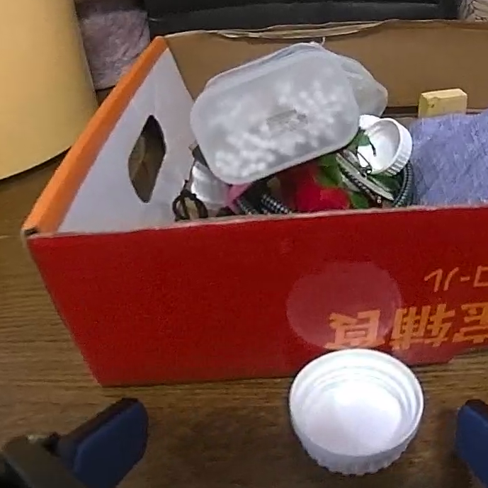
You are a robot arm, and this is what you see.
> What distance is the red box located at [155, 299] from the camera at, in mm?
154 millimetres
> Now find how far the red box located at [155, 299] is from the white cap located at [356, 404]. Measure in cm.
6.9 centimetres
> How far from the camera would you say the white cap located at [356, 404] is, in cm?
15.7 centimetres
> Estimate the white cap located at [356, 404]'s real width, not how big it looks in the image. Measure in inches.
1.6 inches
